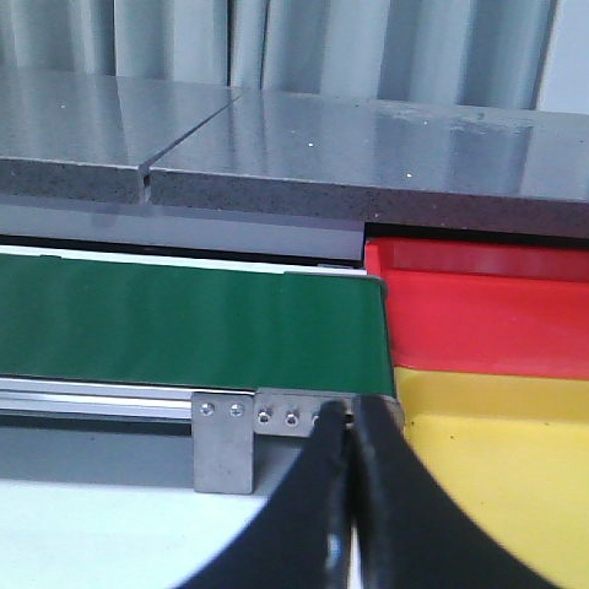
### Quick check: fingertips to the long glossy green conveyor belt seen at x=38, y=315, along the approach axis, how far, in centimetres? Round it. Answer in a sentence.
Along the gripper's pointing direction, the long glossy green conveyor belt seen at x=38, y=315 lies ahead of the fingertips by 25 cm.

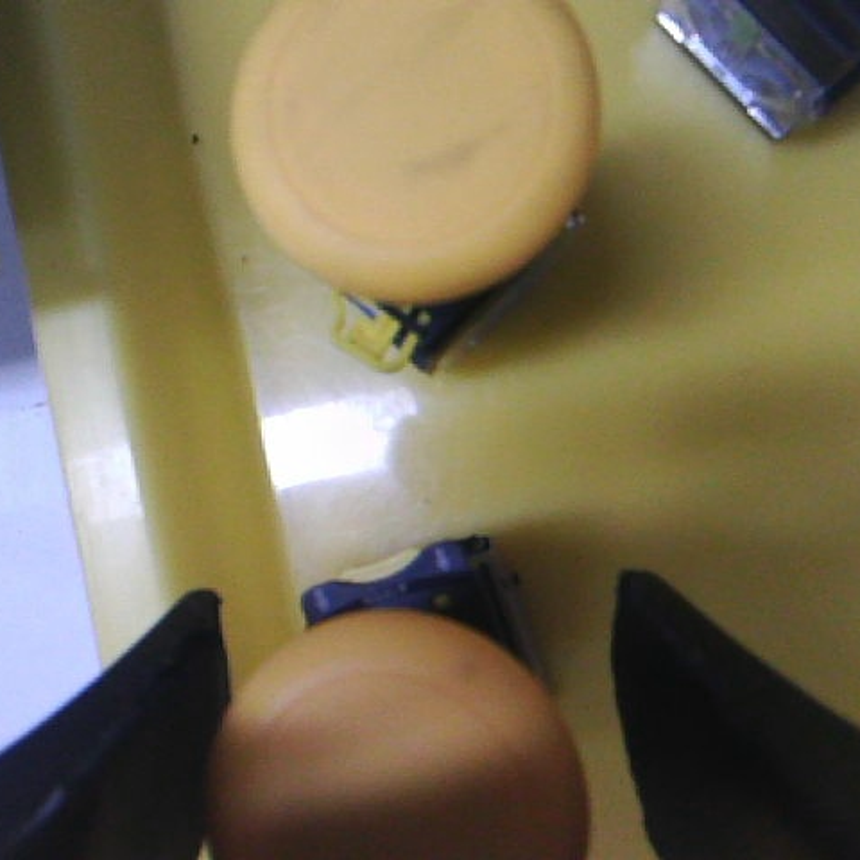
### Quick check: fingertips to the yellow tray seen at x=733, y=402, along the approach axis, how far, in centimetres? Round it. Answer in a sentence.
Along the gripper's pointing direction, the yellow tray seen at x=733, y=402 lies ahead of the fingertips by 5 cm.

